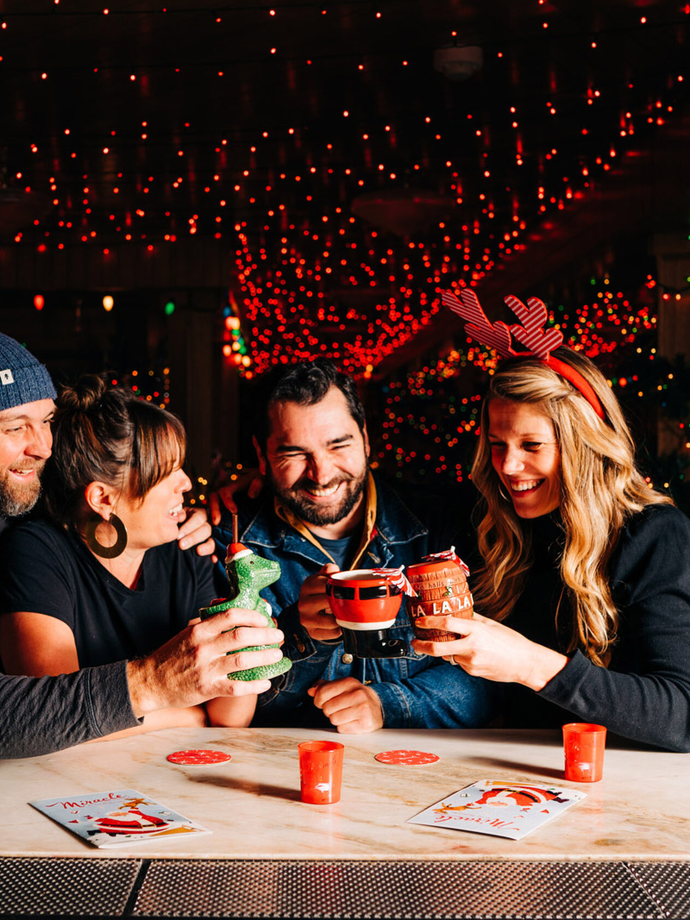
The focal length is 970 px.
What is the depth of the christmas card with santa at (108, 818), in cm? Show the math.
Edges: (30, 804), (209, 830)
True size: about 27.7 cm
Apparent size = sqrt((209 - 30)^2 + (830 - 804)^2) = 181 px
Depth = focal length * true size / apparent size = 970 * 27.7 / 181 = 148.4 cm
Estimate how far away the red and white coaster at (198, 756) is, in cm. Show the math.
Edges: (166, 757), (231, 757)
True size: about 12.1 cm
Apparent size = 231 - 166 = 65 px
Depth = focal length * true size / apparent size = 970 * 12.1 / 65 = 180.6 cm
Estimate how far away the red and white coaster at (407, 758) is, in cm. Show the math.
Edges: (375, 756), (439, 758)
True size: about 11.9 cm
Apparent size = sqrt((439 - 375)^2 + (758 - 756)^2) = 64 px
Depth = focal length * true size / apparent size = 970 * 11.9 / 64 = 180.4 cm
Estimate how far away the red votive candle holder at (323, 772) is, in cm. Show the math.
Edges: (320, 740), (320, 804)
True size: about 10.0 cm
Apparent size = 804 - 740 = 64 px
Depth = focal length * true size / apparent size = 970 * 10.0 / 64 = 151.6 cm
